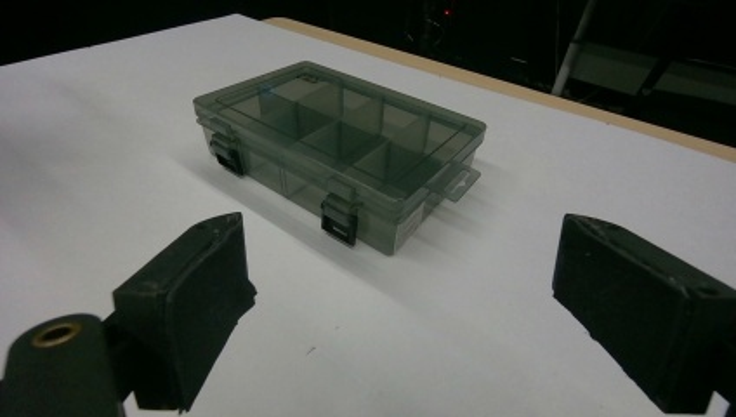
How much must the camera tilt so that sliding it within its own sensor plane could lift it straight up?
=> 42 degrees.
